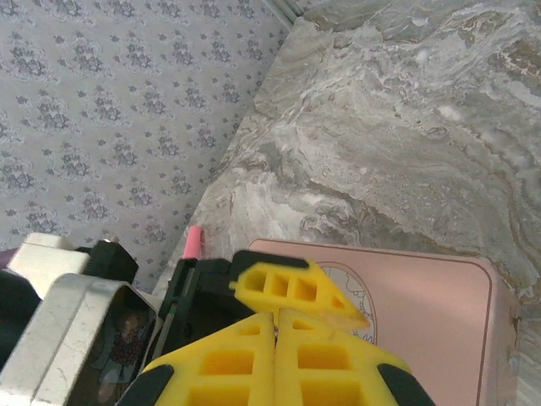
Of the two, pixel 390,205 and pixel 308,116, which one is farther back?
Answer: pixel 308,116
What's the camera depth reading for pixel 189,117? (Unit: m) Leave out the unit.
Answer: 0.682
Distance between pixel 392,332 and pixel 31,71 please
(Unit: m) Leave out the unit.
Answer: 0.624
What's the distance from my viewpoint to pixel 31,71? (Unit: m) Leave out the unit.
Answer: 0.518
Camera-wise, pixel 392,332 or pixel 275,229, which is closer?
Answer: pixel 392,332
